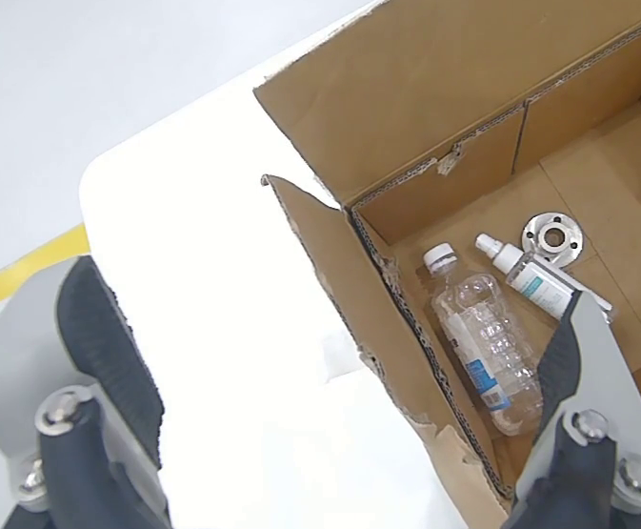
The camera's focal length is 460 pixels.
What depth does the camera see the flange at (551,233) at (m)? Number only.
0.440
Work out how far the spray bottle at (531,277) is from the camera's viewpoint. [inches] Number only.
16.5
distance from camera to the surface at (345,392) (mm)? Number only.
486
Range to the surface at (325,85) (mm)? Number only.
270
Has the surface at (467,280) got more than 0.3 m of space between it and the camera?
Yes.
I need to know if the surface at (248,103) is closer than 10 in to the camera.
No.
